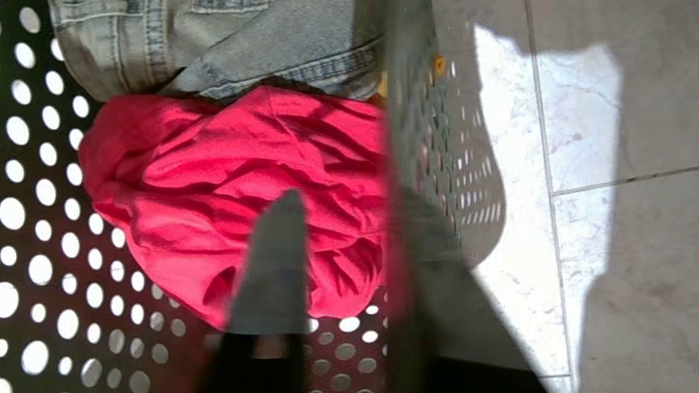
> How far into the scene is the spot at column 507, row 291, counting from the camera?
44.8 centimeters
> What's the distance from my viewpoint to the spot at column 65, row 352?
20.8 centimeters
> Which is the more faraway one, the spot at column 645, row 244 or the spot at column 29, row 383?
the spot at column 645, row 244
> What's the straight distance from the spot at column 608, row 167 over to the spot at column 507, row 291?
13.3 centimeters
> What is the distance between the camera and the spot at column 675, row 305?
42.6 centimeters
> What's the 3D distance the spot at column 29, row 383 to the spot at column 675, row 305?
46.7 centimeters
> Please tell me the depth of the spot at column 608, row 167 as seen from the camera.
38.8 centimeters
> Estimate the distance that separates the spot at column 645, row 244 and the spot at column 636, row 313.
6.6 centimeters
